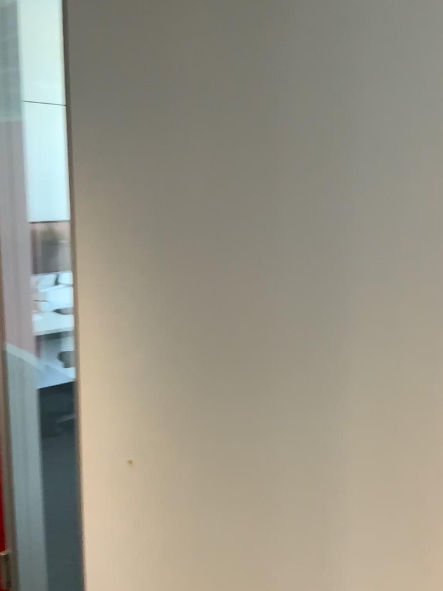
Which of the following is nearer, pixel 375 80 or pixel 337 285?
pixel 375 80

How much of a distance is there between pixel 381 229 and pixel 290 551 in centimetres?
51

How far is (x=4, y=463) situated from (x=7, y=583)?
1.36ft

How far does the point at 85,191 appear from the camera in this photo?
1311 millimetres

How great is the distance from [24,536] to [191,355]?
1.18 m

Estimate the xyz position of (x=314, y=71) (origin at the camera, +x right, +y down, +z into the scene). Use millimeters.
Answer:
(119, -287, 795)

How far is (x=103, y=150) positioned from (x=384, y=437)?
2.57 feet

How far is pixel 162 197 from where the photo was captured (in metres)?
1.09

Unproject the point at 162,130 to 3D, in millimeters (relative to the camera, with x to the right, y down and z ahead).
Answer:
(-102, -284, 1075)

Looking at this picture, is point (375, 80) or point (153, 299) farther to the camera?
point (153, 299)

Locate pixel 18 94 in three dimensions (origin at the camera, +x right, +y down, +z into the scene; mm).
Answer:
(-558, -552, 1732)

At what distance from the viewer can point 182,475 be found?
114 cm

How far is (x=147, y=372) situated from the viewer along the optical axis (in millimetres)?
1194

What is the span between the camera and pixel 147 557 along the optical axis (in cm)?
129

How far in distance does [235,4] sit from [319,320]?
0.47 metres

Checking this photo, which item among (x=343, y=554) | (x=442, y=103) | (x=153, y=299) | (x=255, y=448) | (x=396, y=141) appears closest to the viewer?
(x=442, y=103)

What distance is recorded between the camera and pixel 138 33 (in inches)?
43.5

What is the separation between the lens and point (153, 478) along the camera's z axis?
1.23 m

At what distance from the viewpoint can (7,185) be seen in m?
1.78

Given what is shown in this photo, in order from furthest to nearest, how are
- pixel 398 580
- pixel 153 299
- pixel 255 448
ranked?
1. pixel 153 299
2. pixel 255 448
3. pixel 398 580

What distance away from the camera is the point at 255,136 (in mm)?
893

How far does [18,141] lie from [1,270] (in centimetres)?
37
